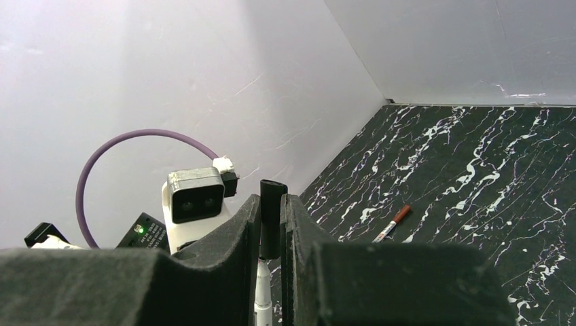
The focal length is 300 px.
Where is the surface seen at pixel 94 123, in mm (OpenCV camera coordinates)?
(-438, -96, 658)

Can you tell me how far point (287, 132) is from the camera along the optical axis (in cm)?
84.6

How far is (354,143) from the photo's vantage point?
87.4 centimetres

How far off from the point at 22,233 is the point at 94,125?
28.5 cm

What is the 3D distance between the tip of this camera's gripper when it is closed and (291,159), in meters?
0.719

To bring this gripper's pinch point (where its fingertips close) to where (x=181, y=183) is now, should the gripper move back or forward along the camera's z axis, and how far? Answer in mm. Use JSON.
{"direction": "forward", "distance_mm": 82}

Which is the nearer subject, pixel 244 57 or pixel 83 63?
pixel 83 63

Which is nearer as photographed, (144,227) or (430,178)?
(144,227)

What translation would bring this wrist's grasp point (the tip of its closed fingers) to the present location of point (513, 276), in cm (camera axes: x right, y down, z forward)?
(30.6, 12.9, 23.5)

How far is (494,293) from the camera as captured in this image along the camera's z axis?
3.1 centimetres

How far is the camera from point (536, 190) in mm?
444

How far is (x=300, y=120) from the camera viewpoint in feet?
2.804

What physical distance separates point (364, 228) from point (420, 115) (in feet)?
1.180

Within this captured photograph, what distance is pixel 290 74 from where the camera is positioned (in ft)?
2.674

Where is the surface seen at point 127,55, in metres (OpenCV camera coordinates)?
(-0.362, -0.249, 0.657)

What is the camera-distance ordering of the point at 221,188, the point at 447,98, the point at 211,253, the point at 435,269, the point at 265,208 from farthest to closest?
the point at 447,98, the point at 221,188, the point at 265,208, the point at 211,253, the point at 435,269

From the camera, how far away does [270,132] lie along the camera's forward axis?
0.826 metres

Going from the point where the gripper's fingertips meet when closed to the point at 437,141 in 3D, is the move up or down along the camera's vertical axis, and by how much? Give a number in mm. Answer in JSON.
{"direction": "up", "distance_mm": 72}

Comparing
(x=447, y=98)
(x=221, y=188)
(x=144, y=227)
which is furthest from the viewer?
(x=447, y=98)

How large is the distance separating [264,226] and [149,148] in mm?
655

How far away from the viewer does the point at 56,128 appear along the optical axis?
2.074 ft

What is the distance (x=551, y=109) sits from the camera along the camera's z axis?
529mm

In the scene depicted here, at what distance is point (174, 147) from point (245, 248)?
2.319 feet

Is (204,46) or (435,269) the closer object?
(435,269)

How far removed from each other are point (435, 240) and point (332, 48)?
0.600m

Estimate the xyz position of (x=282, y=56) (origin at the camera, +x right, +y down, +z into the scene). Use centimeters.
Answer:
(-1.7, -29.6, 79.8)

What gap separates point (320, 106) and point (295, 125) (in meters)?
0.098
